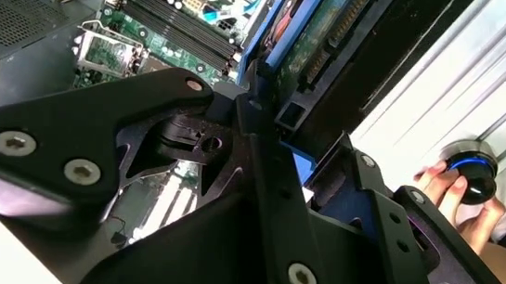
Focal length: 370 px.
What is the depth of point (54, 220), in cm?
6.5
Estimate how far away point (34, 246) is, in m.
0.063
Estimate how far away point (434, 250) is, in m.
0.106
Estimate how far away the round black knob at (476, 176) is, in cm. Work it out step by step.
True size ≈ 7.5 cm
Endpoints: (460, 140), (488, 200)
Size in the image = √((488 - 460)² + (200 - 140)²) = 66 px
Depth = focal length · true size / size in the image = 370 · 7.5 / 66 = 42.0 cm
